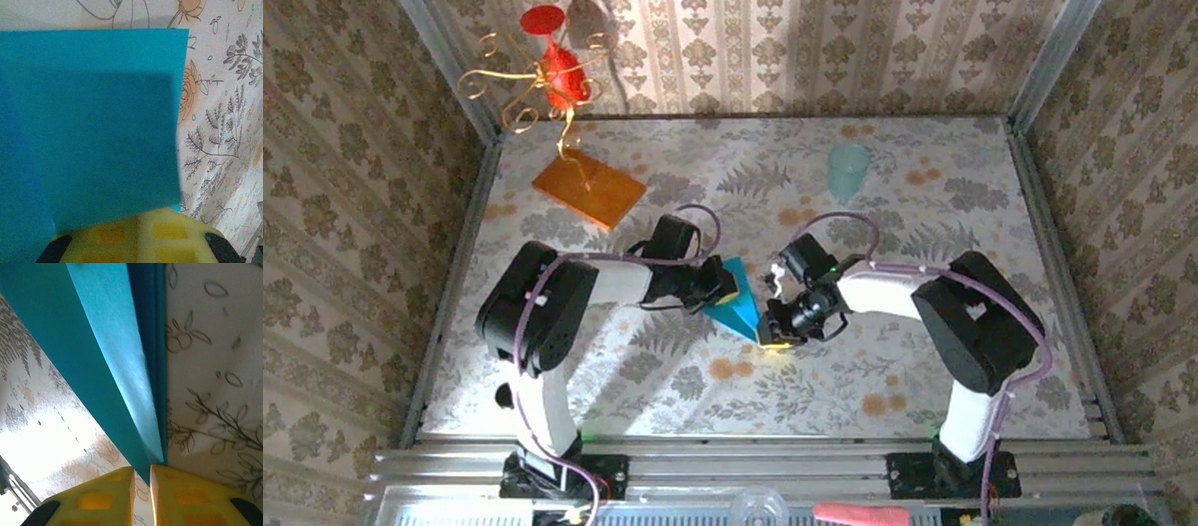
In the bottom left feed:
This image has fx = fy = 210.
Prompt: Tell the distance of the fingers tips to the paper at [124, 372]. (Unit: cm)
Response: 4.7 cm

